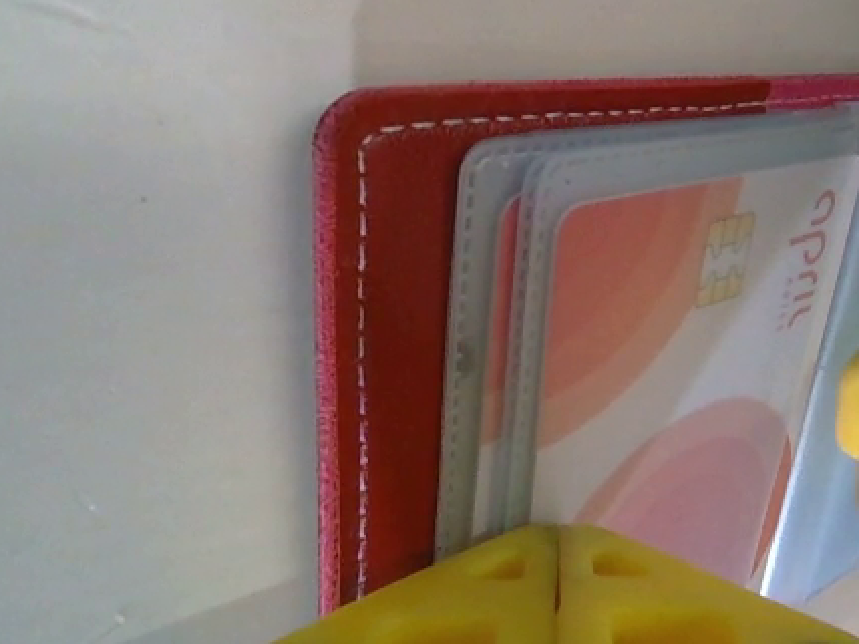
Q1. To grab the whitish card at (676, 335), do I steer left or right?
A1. right

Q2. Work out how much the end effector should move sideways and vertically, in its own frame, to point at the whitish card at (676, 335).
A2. right 1.4 cm and up 2.5 cm

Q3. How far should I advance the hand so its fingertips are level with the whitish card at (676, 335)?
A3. 1.2 cm

